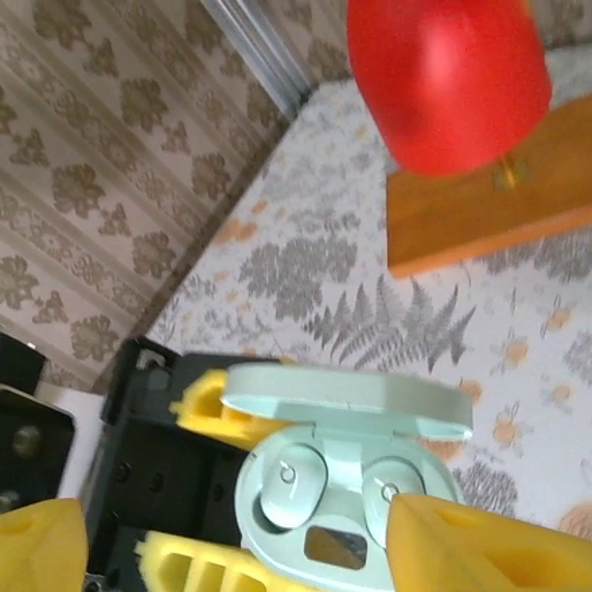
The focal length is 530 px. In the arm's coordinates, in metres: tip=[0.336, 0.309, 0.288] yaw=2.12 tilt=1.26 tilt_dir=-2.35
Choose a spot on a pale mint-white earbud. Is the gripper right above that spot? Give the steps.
Pale mint-white earbud: pixel (392, 476)
Where the gripper would land: (365, 586)
Gap right in the image ~ 0.015 m
Gap up in the image ~ 0.020 m
Image right, in the arm's axes = (cos(yaw), sin(yaw)) = (cos(2.12), sin(2.12)) = (-0.522, 0.853)
Image up, in the arm's axes = (-sin(yaw), cos(yaw)) = (-0.853, -0.522)
Move = gap right * image right + gap up * image up = 0.015 * (-0.522, 0.853) + 0.020 * (-0.853, -0.522) = (-0.025, 0.002) m
New position = tip + move = (0.336, 0.309) + (-0.025, 0.002) = (0.311, 0.311) m
Distance to move = sqrt((-0.025)**2 + 0.002**2) = 0.025 m
Lined up (within 0.02 m)? 0.025 >= 0.02, so no
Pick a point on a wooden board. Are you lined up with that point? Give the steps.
Wooden board: pixel (585, 162)
Where the gripper would land: (365, 586)
Gap right in the image ~ 0.144 m
Gap up in the image ~ 0.308 m
Image right, in the arm's axes = (cos(yaw), sin(yaw)) = (cos(2.12), sin(2.12)) = (-0.522, 0.853)
Image up, in the arm's axes = (-sin(yaw), cos(yaw)) = (-0.853, -0.522)
Move = gap right * image right + gap up * image up = 0.144 * (-0.522, 0.853) + 0.308 * (-0.853, -0.522) = (-0.338, -0.038) m
New position = tip + move = (0.336, 0.309) + (-0.338, -0.038) = (-0.002, 0.271) m
Distance to move = sqrt((-0.338)**2 + (-0.038)**2) = 0.340 m
Lined up (within 0.02 m)? 0.340 >= 0.02, so no
